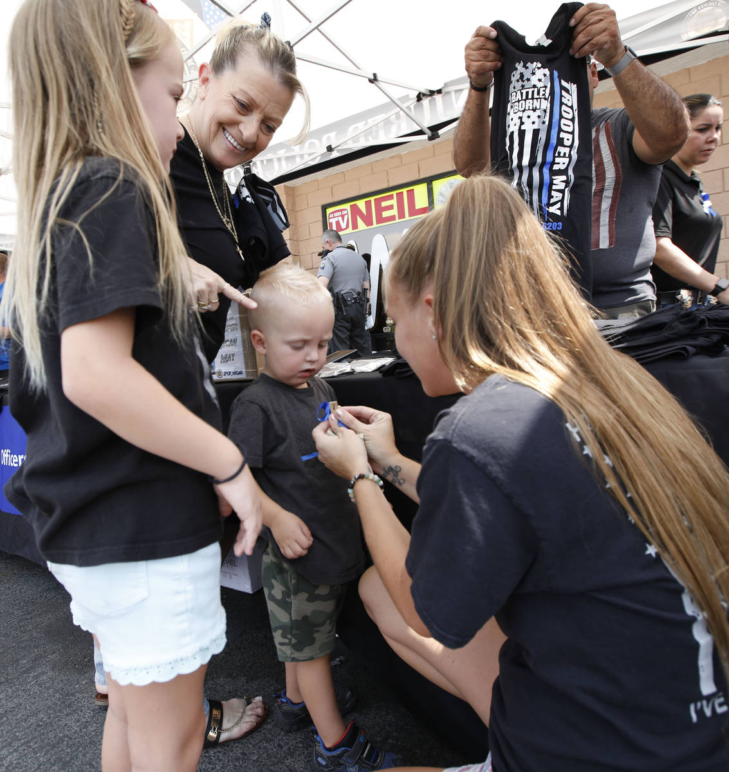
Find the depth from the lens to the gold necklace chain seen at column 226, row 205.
1.33 m
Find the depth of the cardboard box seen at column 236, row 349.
1.63 m
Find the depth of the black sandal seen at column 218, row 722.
1.33 m
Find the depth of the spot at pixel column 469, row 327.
0.84 m
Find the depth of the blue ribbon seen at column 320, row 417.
1.23 m
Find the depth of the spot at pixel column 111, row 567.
0.81 m
